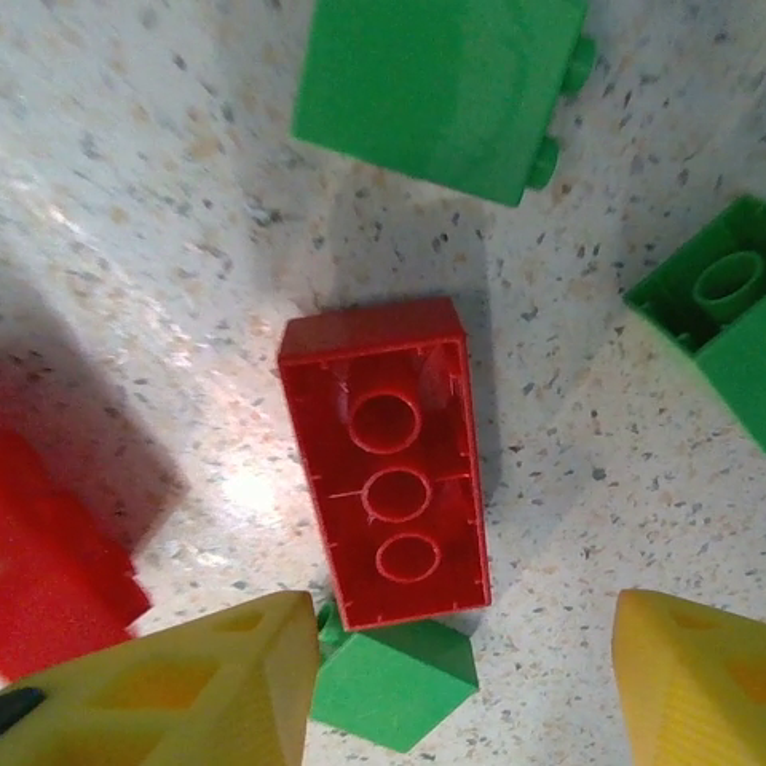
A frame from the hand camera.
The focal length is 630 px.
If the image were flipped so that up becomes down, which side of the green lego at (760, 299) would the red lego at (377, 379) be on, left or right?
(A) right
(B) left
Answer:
B
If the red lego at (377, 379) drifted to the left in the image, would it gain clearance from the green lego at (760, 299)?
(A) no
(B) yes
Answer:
B
